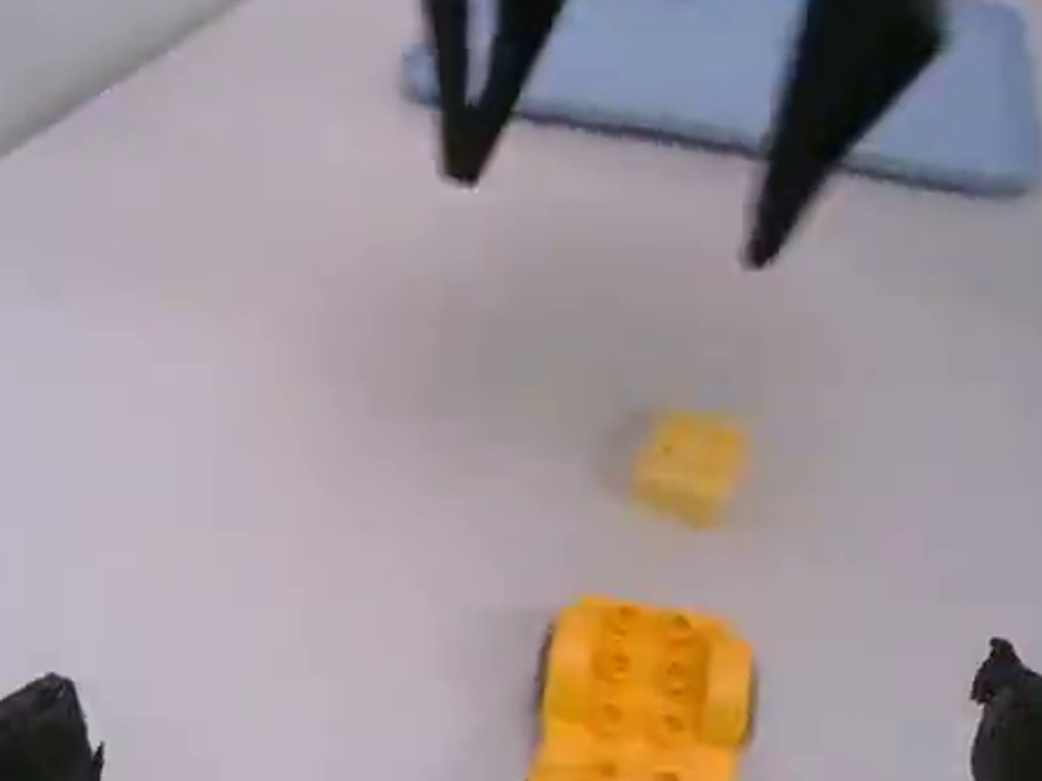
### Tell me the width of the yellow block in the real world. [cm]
3.6 centimeters

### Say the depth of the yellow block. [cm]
31.7 centimeters

